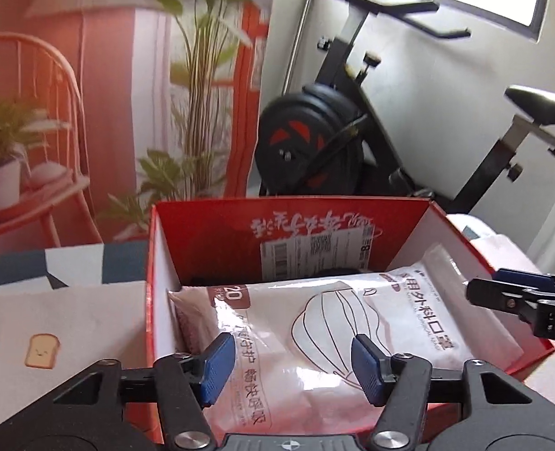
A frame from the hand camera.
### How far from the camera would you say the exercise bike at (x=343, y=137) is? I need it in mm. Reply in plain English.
I'd estimate 1032 millimeters.

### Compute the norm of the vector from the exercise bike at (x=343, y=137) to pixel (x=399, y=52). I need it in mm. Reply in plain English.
~446 millimeters

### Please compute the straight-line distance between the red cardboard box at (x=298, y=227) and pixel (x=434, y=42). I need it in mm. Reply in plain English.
Around 1056 millimeters.

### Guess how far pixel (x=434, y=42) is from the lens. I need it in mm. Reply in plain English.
It's about 975 millimeters away.

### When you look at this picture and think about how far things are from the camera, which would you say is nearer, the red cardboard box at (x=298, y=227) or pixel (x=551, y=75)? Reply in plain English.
The red cardboard box at (x=298, y=227) is closer to the camera.

